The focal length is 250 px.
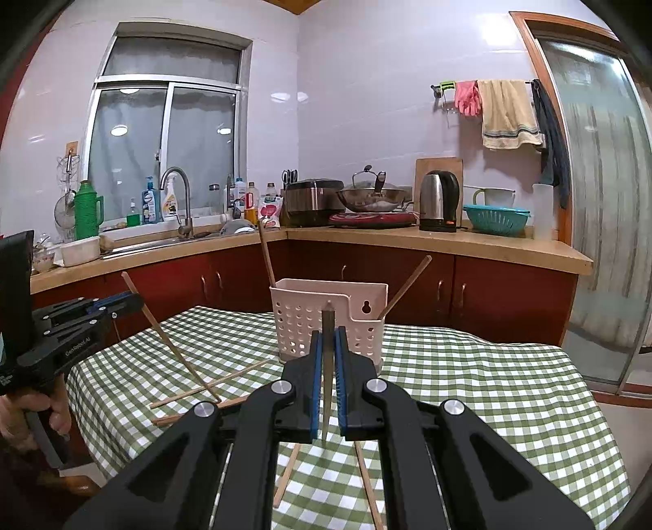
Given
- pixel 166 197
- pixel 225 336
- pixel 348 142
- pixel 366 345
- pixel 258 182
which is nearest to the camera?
pixel 366 345

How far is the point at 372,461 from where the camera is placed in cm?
22.3

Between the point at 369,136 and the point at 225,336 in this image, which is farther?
the point at 369,136

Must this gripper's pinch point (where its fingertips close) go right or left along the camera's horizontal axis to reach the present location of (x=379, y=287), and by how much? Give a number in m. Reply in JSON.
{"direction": "right", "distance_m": 0.083}

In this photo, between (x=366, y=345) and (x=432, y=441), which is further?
(x=366, y=345)

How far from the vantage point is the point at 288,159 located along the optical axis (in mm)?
1687

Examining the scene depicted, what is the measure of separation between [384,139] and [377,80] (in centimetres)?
41.4

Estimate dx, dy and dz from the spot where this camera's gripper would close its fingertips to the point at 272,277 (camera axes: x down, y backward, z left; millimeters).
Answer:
(-34, -268, 89)

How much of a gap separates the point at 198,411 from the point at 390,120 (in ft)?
4.93

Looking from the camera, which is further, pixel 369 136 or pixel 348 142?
pixel 348 142

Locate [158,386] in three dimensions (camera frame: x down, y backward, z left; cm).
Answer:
(19.0, -32.7, 29.1)

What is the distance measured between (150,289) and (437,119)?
1.46 metres

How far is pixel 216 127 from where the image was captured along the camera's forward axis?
1419 millimetres

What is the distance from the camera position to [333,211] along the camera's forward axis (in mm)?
1196

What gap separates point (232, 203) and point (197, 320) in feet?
3.02

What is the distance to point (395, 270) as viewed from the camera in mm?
767

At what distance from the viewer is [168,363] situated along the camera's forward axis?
407 mm

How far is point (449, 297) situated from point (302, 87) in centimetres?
186.5

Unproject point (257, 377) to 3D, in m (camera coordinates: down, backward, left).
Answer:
(0.172, -0.389, 0.119)

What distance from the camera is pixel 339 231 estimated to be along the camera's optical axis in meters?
0.91

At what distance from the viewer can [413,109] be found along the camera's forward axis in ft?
3.52

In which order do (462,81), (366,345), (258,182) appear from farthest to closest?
1. (258,182)
2. (462,81)
3. (366,345)

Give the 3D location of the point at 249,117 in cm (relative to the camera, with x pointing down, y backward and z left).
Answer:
(-107.8, -139.1, 52.9)

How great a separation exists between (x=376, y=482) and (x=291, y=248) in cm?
99.0

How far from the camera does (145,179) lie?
1.10 metres

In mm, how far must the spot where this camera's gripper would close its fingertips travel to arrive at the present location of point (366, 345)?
259

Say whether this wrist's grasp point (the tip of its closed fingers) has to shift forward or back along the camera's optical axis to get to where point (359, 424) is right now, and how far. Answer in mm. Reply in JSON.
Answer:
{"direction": "back", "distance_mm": 63}
